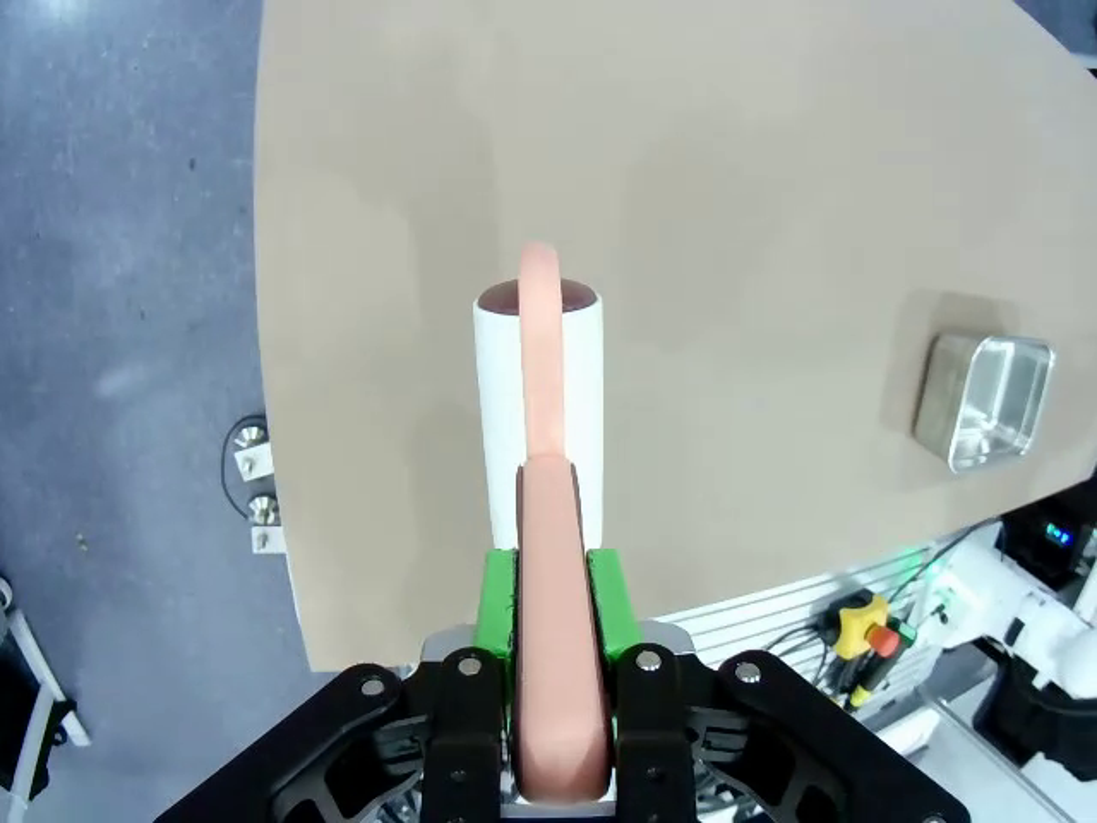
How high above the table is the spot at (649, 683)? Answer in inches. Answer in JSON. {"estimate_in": 10.2}
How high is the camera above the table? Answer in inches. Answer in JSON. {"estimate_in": 13.1}
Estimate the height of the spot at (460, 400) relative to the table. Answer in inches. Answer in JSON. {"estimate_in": 0.0}
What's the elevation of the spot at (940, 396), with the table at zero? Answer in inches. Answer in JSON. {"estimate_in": 1.0}
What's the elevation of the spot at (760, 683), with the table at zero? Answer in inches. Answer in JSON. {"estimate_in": 10.5}
